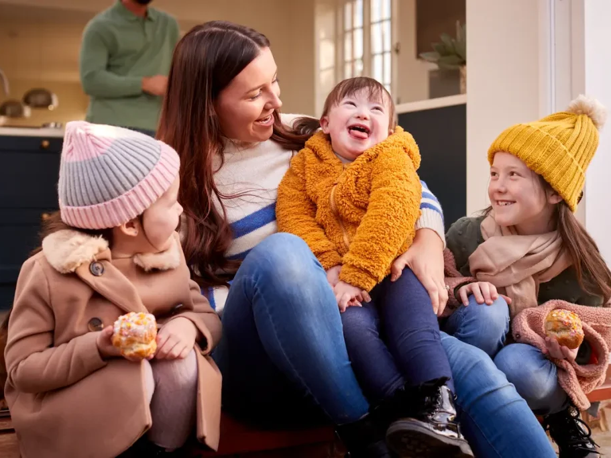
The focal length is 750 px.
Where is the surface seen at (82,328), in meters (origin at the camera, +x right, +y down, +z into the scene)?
(-0.35, 0.15, 1.17)

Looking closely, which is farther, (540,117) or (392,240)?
(540,117)

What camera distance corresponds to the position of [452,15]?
410 cm

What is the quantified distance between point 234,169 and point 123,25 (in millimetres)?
1659

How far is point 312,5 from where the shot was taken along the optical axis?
19.3ft

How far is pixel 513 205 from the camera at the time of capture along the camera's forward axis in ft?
5.30

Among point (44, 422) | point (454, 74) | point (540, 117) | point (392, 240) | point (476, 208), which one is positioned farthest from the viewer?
point (454, 74)

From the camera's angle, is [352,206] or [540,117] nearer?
[352,206]

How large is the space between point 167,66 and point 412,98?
5.30 ft

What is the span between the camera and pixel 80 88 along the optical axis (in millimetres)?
8340

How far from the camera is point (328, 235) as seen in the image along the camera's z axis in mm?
1579

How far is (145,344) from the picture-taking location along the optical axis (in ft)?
3.59

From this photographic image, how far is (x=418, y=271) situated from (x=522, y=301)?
31 centimetres

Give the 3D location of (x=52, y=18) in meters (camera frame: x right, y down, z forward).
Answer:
(-2.14, -1.78, 6.34)

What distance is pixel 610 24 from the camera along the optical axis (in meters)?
2.24

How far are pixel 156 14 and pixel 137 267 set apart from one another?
7.10ft

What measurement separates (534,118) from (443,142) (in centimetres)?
73

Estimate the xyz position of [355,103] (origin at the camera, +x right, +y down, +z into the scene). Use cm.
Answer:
(11, -27, 161)

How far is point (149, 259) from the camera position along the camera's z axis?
1.24 m

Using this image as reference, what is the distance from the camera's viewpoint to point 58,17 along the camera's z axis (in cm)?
628

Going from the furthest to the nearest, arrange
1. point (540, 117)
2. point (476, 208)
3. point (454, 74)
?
point (454, 74)
point (476, 208)
point (540, 117)

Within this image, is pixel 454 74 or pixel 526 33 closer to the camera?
pixel 526 33

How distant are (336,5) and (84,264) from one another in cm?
471
